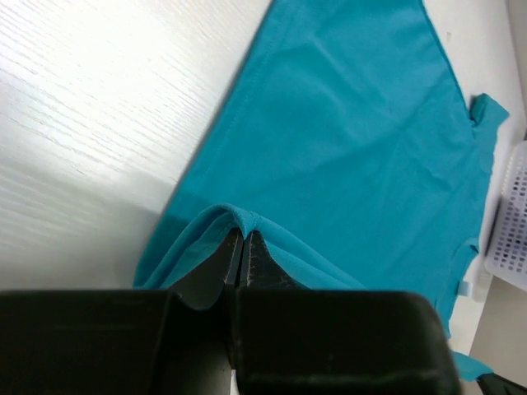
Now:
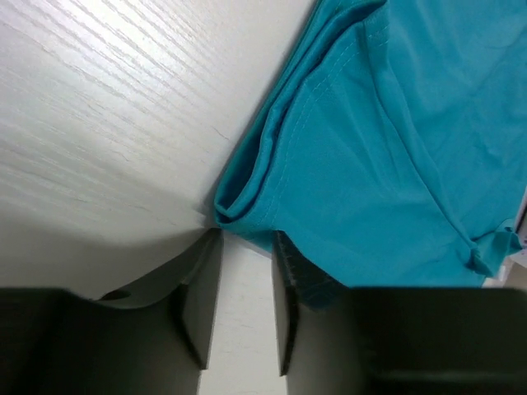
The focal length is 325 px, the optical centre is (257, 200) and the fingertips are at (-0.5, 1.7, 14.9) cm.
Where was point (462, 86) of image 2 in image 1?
[390, 122]
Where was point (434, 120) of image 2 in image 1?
[367, 151]
